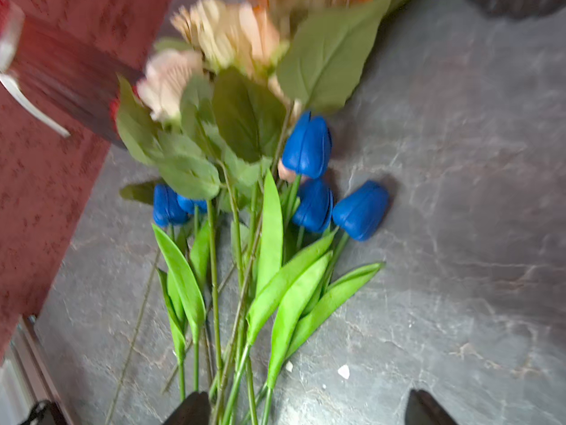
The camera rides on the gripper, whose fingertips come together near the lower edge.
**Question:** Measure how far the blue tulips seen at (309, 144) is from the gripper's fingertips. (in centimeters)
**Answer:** 15.8 centimeters

